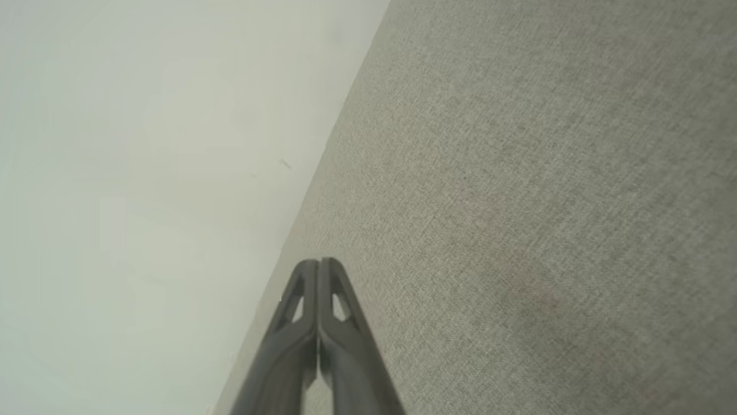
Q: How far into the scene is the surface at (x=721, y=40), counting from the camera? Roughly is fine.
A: Approximately 14cm.
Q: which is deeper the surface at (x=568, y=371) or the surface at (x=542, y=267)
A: The surface at (x=542, y=267).
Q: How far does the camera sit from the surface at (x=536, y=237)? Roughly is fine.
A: Approximately 17cm.
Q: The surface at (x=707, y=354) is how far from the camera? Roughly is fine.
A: Approximately 11cm.
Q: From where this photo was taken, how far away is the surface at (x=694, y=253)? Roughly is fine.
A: Approximately 12cm.
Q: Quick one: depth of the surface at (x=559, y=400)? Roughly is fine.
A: Approximately 14cm.
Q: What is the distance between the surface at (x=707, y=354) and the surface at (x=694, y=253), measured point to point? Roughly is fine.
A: Approximately 3cm.
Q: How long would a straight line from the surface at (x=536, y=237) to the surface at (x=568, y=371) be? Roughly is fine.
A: Approximately 5cm.
